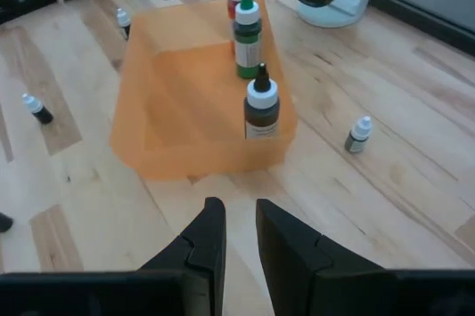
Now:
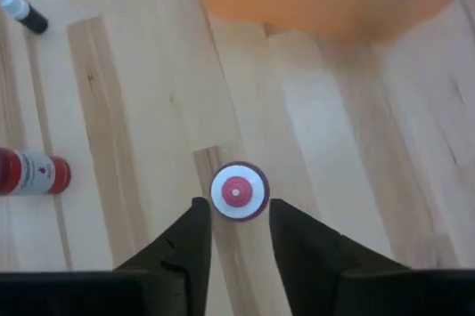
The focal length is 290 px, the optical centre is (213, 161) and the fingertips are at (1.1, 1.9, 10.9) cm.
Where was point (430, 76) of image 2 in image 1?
[316, 177]
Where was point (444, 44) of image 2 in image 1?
[313, 154]
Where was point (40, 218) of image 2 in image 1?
out of view
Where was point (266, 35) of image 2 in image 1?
[191, 183]
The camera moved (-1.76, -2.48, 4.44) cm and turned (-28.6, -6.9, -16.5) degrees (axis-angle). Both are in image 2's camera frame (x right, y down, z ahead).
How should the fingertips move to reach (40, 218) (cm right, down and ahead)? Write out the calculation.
In image 1: out of view, so can't triangulate
Estimated depth ≈ 26.2 cm
Right of the camera ≈ -15.8 cm
Down from the camera ≈ 5.3 cm
Offset = (right, down, depth) - fingertips = (-15.8, 5.3, 26.2) - (1.1, 1.9, 10.9) = (-16.9, 3.4, 15.3) cm
Between the fingers? no
